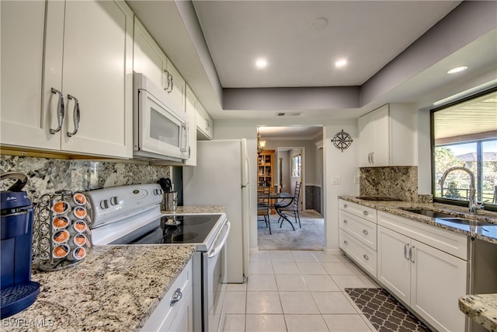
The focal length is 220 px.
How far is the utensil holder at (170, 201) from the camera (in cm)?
201.2
